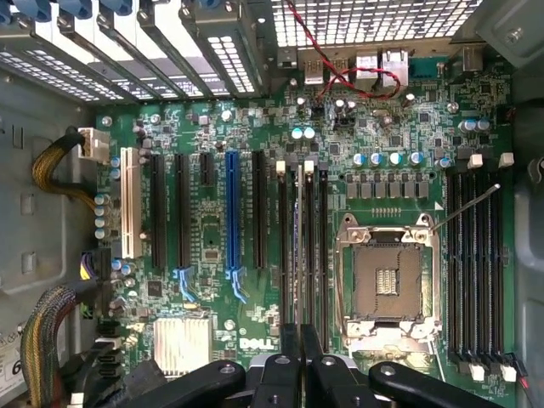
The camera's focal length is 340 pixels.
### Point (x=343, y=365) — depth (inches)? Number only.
3.9

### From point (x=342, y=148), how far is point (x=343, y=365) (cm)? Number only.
18.6

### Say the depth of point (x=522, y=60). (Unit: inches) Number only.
7.5

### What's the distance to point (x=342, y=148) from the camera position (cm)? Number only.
25.6

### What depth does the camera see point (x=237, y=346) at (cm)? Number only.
26.6

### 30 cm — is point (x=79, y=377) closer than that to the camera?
yes

